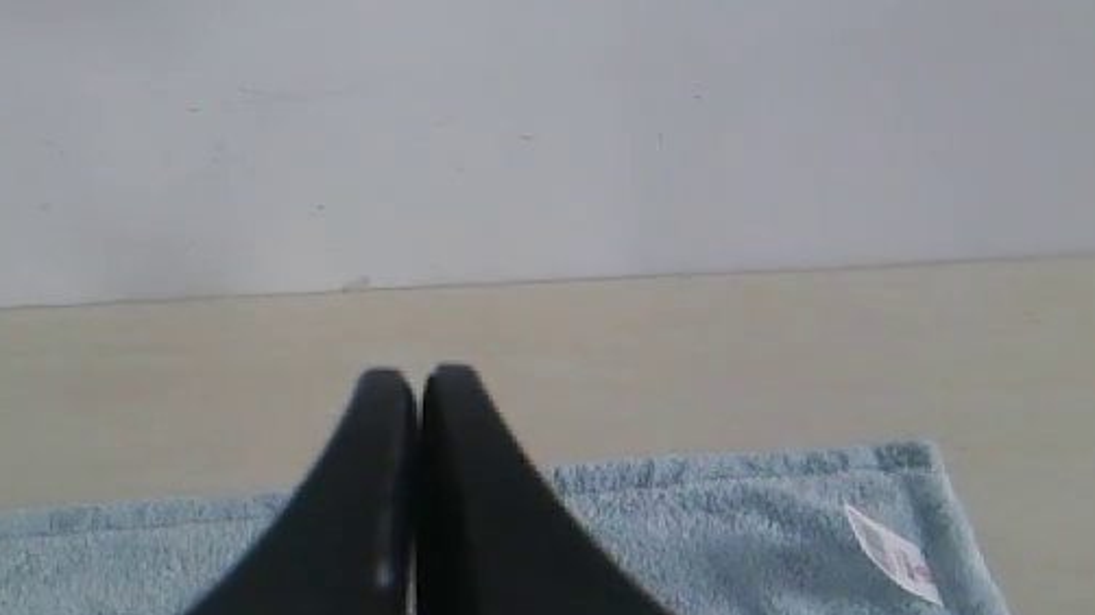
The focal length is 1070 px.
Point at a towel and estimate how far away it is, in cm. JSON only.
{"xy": [714, 574], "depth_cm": 47.7}
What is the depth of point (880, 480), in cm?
50.8
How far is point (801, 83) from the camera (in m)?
0.61
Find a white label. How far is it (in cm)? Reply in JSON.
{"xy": [891, 550], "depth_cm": 47.3}
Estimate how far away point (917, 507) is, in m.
0.49
